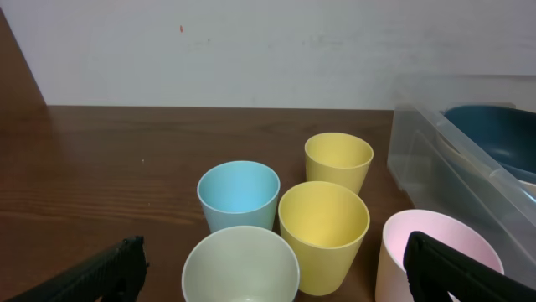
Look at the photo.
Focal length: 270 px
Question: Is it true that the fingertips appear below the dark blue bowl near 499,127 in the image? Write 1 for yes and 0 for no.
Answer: 1

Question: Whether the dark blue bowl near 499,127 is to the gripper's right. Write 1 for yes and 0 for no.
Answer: 1

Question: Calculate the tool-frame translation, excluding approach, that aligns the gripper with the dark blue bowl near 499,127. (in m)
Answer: 0.317 meters right, 0.061 meters down

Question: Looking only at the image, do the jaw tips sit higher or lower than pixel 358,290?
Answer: higher

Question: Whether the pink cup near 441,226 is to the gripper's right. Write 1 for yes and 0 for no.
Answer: 1

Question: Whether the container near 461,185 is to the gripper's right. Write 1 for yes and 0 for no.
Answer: 1

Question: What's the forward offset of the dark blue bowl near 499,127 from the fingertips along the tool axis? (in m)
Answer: 0.279 meters

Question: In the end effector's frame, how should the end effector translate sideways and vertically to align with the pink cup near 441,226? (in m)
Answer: 0.142 meters right, 0.081 meters down

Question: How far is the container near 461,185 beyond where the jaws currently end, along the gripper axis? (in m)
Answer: 0.131 meters

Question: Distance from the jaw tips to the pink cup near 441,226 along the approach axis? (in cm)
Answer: 10.2 centimeters

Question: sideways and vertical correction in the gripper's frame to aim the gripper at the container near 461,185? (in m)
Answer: 0.170 meters right, 0.060 meters down

